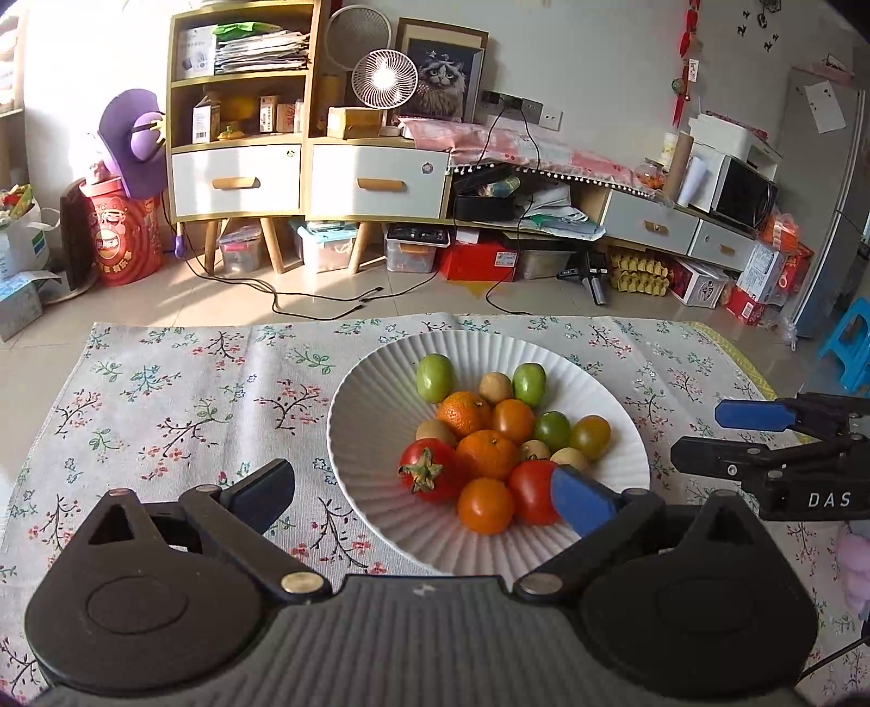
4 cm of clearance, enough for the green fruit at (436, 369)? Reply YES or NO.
YES
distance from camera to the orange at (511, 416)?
27 cm
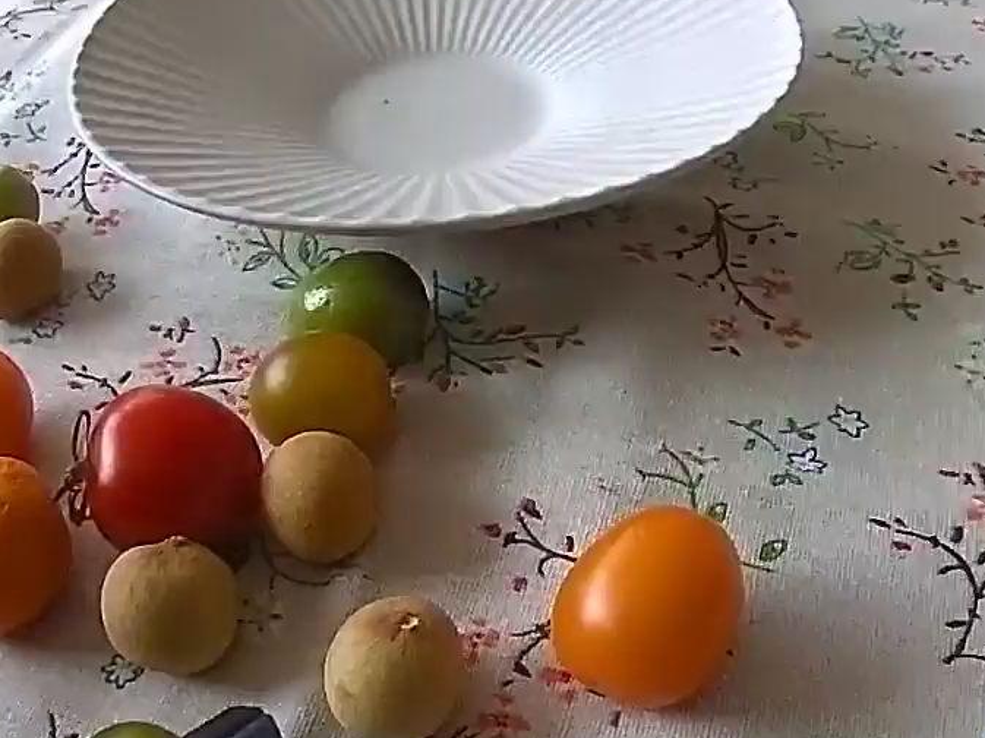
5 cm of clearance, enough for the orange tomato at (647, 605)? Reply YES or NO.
YES
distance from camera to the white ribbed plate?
33 cm
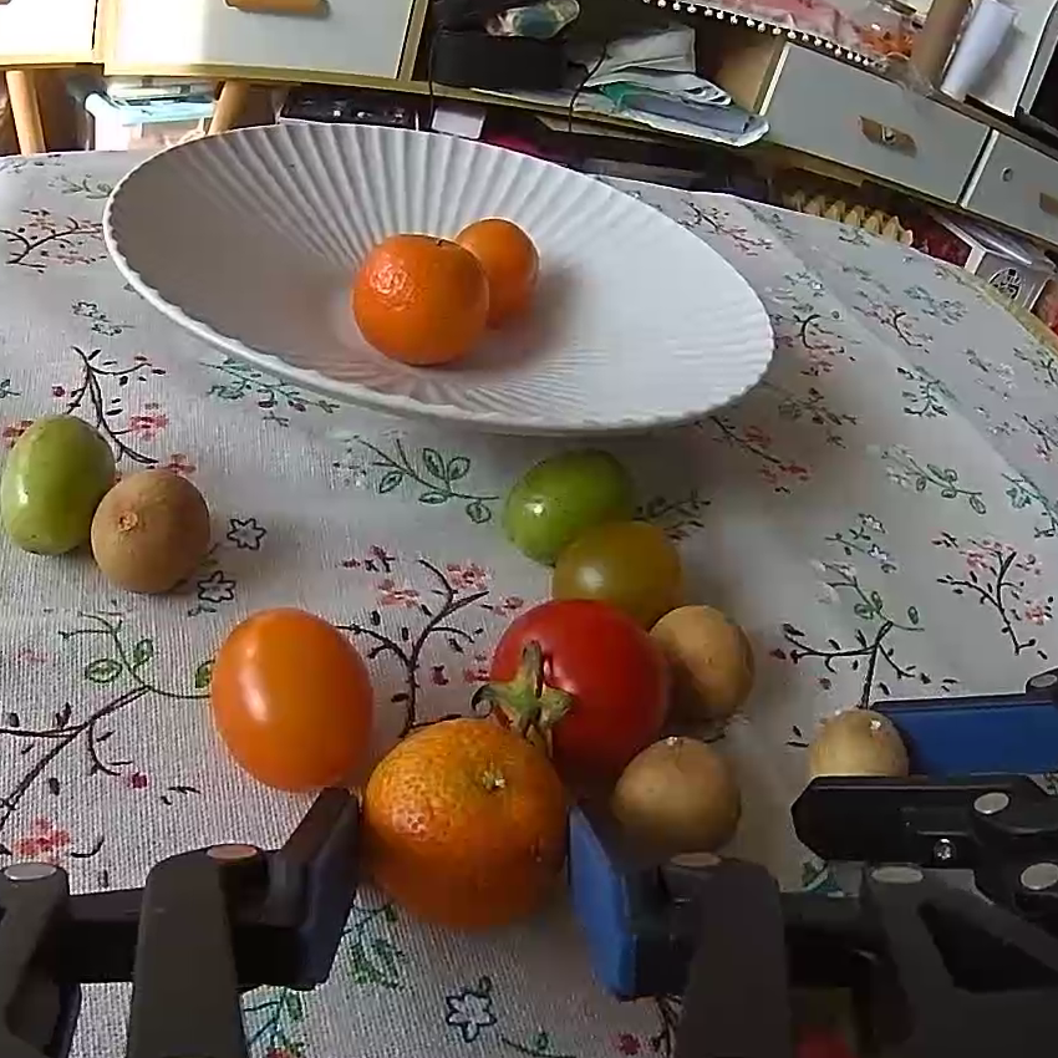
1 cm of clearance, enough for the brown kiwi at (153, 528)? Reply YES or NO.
NO
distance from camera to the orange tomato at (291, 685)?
16 cm
